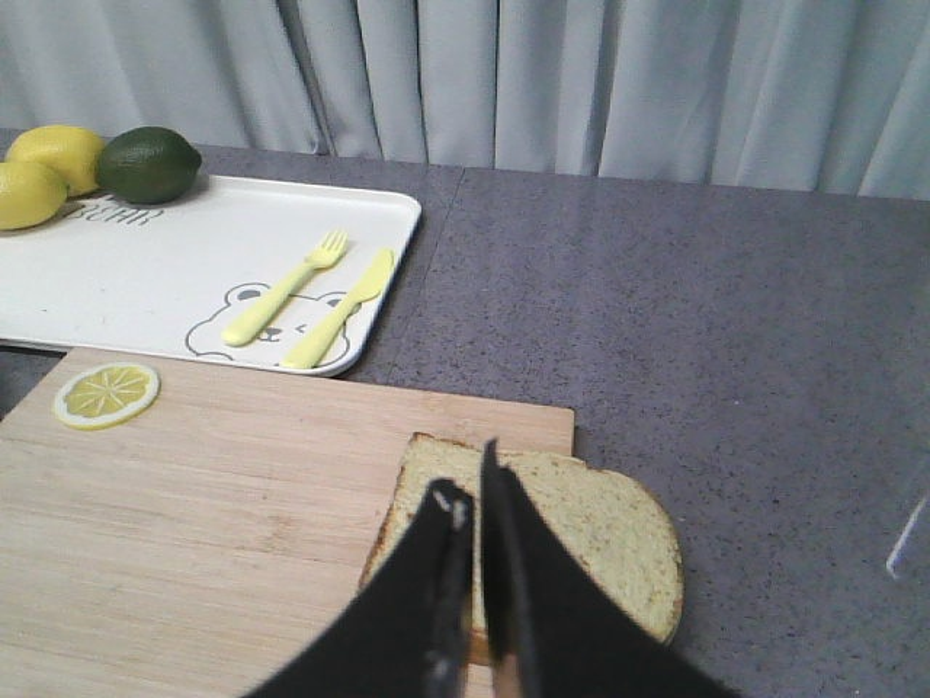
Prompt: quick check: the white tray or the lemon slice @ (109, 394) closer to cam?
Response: Measured from the camera, the closer of the white tray and the lemon slice @ (109, 394) is the lemon slice.

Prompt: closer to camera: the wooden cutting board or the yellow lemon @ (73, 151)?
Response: For the wooden cutting board versus the yellow lemon @ (73, 151), closer to the camera is the wooden cutting board.

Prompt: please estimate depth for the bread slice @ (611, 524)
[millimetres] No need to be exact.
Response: Seen from the camera, the bread slice @ (611, 524) lies at a depth of 347 millimeters.

